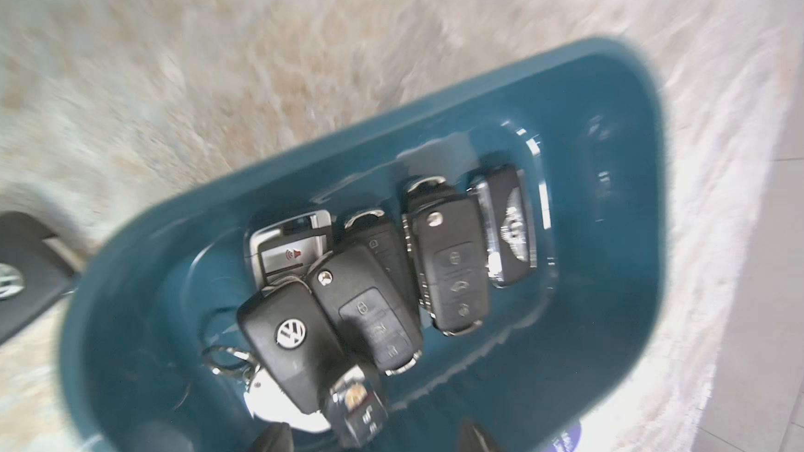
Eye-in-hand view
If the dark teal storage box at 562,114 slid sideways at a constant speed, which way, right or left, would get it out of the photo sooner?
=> right
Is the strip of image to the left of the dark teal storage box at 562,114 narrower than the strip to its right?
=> no
